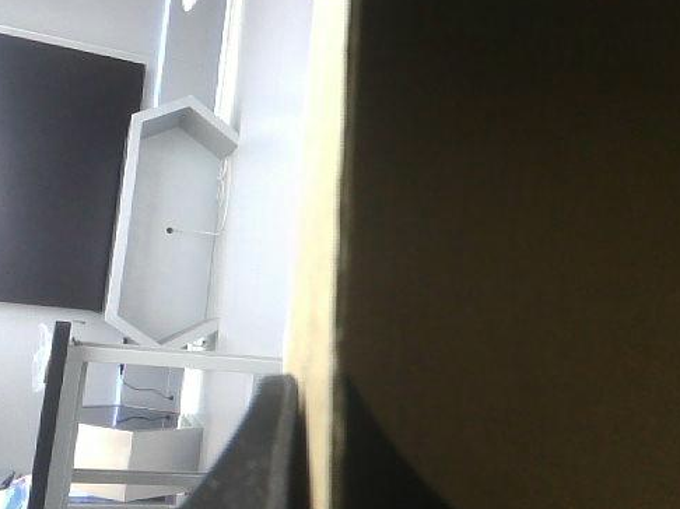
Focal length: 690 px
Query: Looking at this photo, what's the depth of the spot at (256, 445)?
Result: Around 3.6 in
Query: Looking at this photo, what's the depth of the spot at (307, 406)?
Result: Around 4.2 in
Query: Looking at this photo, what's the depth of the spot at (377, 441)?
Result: Around 3.6 in
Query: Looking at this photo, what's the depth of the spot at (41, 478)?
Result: Around 105.1 in
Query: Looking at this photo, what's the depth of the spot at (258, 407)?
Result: Around 4.0 in
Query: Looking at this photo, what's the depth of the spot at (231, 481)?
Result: Around 3.2 in
